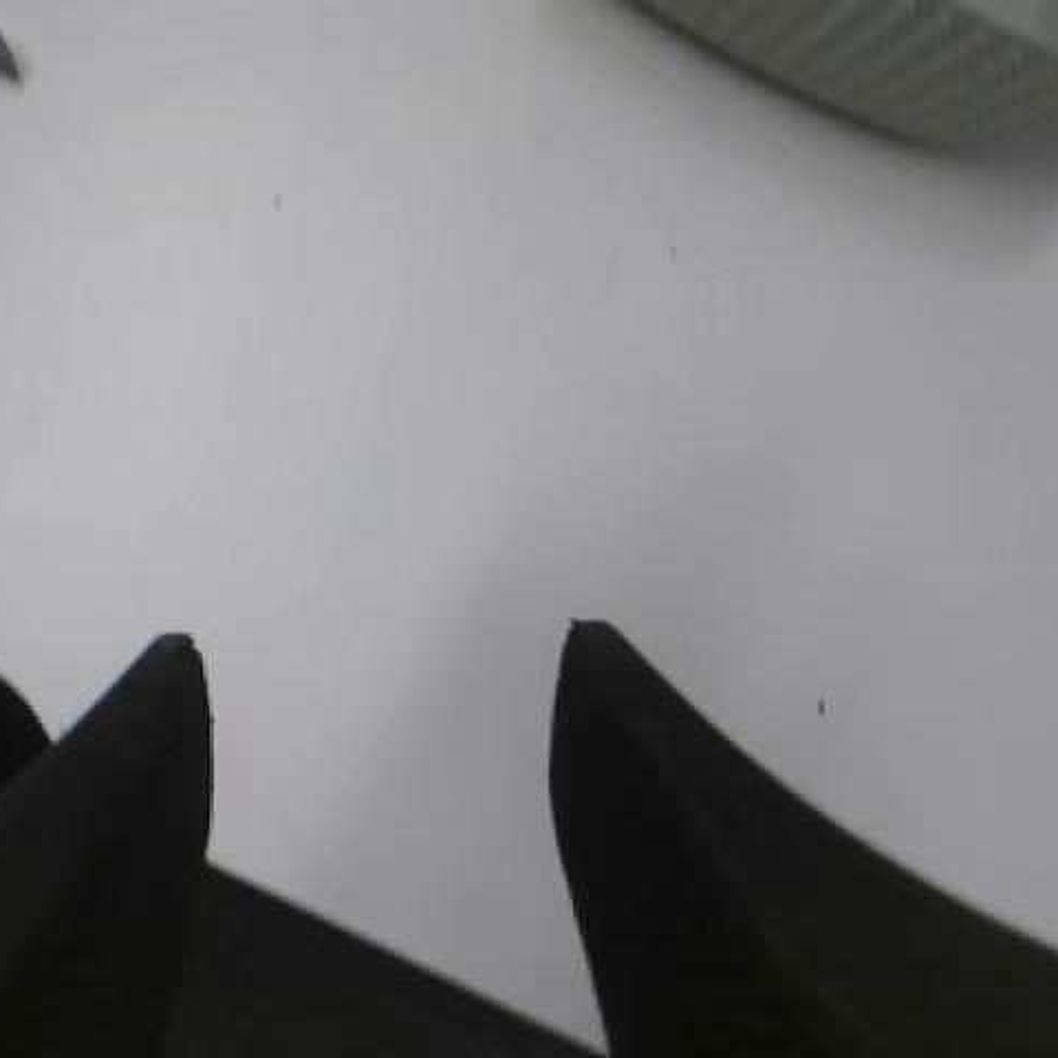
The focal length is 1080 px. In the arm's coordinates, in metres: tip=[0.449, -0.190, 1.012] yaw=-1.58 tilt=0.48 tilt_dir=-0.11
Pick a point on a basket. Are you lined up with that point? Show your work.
Basket: pixel (880, 54)
Going straight down, the gripper lands at: (338, 607)
Error right in the image ~ 0.149 m
Error up in the image ~ 0.155 m
Image right, in the arm's axes = (cos(yaw), sin(yaw)) = (cos(-1.58), sin(-1.58)) = (-0.009, -1.000)
Image up, in the arm's axes = (-sin(yaw), cos(yaw)) = (1.000, -0.009)
Move = error right * image right + error up * image up = 0.149 * (-0.009, -1.000) + 0.155 * (1.000, -0.009) = (0.154, -0.150) m
Target = tip + move = (0.449, -0.190) + (0.154, -0.150) = (0.603, -0.340) m
Distance to move = sqrt(0.154**2 + (-0.150)**2) = 0.215 m
Lined up (within 0.02 m)? 0.215 >= 0.02, so no
